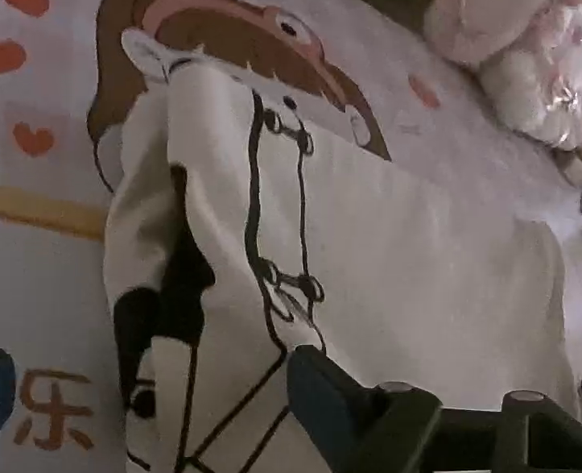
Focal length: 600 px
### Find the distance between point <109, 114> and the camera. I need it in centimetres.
24.1 centimetres.

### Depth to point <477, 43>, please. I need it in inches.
21.4 inches.

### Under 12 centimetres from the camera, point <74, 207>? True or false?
False.

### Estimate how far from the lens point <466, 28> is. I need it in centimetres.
54.3 centimetres.

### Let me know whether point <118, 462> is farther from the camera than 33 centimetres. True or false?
False.

